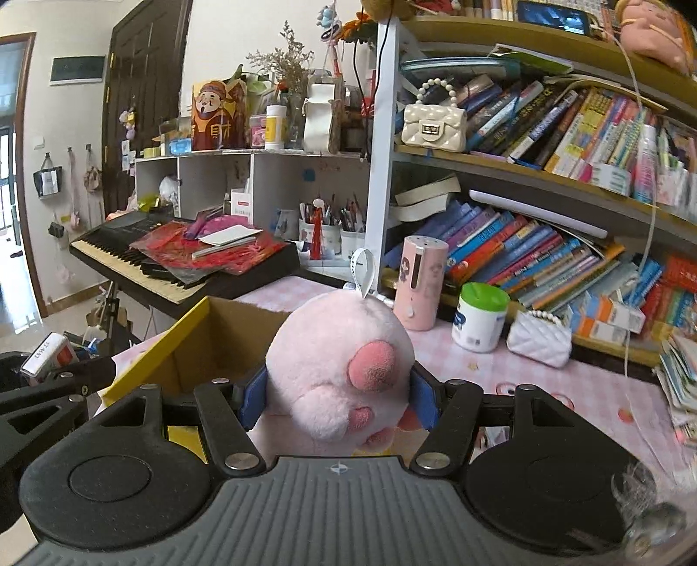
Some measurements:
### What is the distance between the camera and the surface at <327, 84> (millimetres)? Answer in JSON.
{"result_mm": 566}

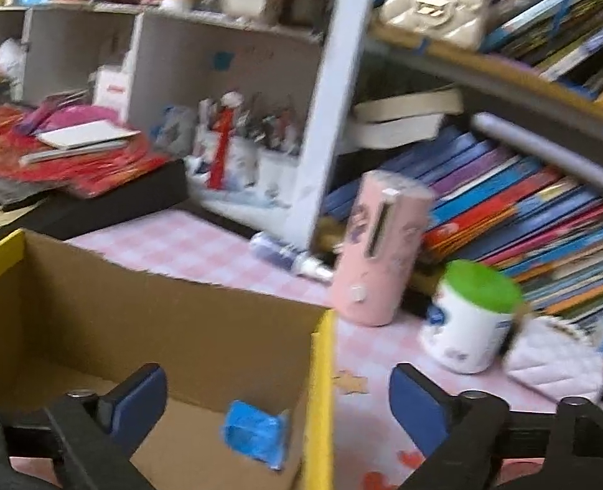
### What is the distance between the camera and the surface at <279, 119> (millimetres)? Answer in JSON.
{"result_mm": 820}

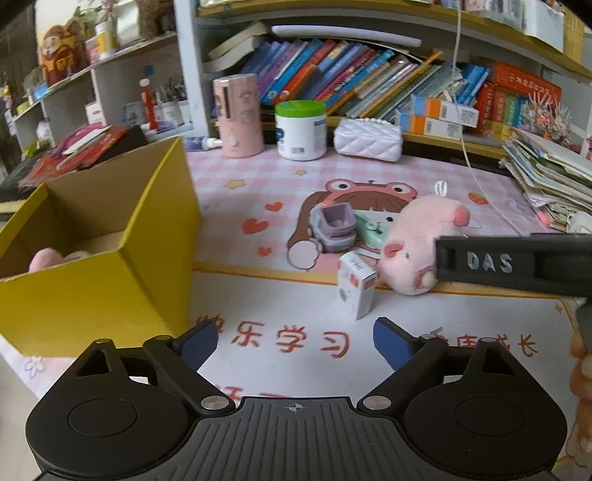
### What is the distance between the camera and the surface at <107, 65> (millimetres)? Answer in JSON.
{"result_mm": 562}

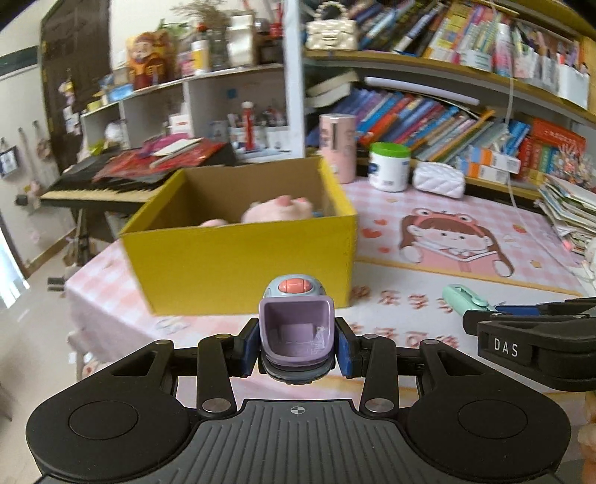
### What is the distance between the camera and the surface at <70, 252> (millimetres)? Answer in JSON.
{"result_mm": 1185}

